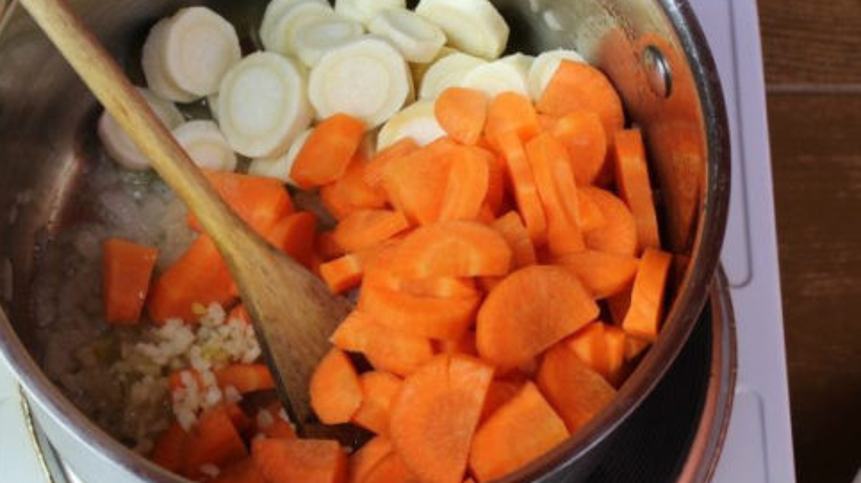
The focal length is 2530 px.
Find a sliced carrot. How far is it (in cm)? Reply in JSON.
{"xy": [439, 417], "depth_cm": 64.0}
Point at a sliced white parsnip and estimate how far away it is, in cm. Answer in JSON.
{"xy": [262, 104], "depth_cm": 70.9}
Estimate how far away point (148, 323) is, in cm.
69.9
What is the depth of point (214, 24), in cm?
71.9
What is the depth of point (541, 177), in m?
0.670
